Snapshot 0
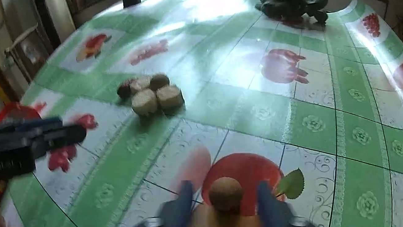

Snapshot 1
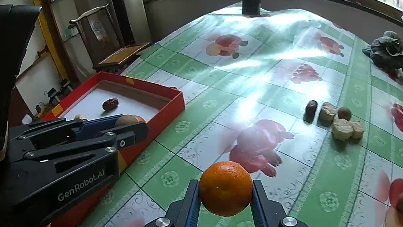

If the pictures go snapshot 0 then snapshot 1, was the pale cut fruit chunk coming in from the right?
no
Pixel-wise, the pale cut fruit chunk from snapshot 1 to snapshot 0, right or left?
left
